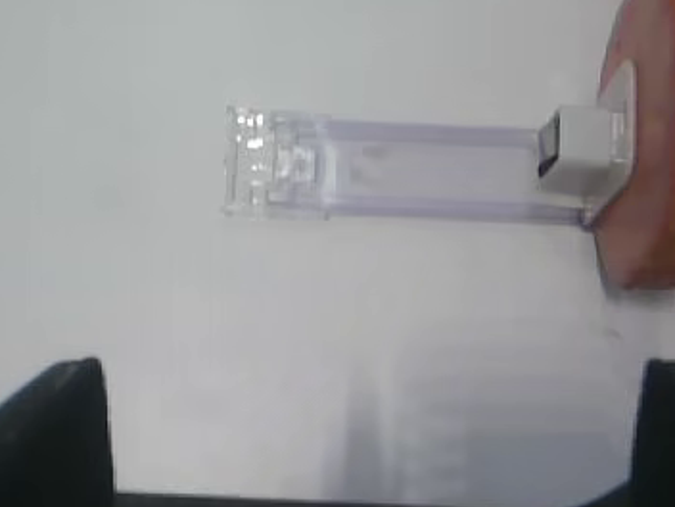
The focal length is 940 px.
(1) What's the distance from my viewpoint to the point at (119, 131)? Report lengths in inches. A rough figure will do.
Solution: 13 inches
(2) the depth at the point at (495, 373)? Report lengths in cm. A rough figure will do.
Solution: 31 centimeters
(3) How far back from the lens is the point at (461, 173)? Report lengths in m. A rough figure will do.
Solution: 0.33 meters
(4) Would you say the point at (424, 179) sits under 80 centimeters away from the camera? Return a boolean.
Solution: True
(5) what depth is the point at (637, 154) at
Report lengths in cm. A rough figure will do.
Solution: 26 centimeters
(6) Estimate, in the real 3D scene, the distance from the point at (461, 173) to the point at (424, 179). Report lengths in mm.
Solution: 13 millimeters
